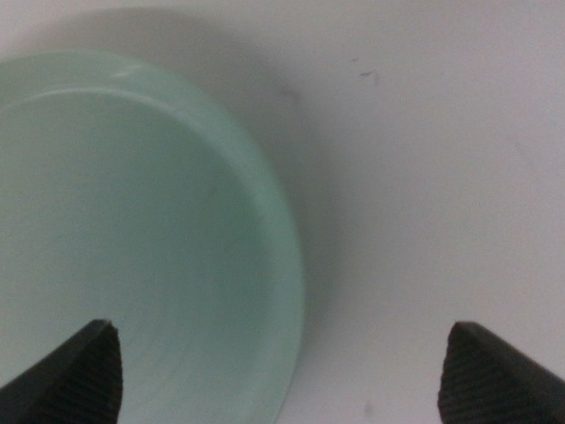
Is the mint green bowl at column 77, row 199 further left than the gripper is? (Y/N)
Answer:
Y.
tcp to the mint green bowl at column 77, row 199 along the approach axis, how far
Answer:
0.113 m.
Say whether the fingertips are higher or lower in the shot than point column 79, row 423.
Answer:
Higher.
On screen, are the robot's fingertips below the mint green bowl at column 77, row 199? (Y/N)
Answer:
Y.
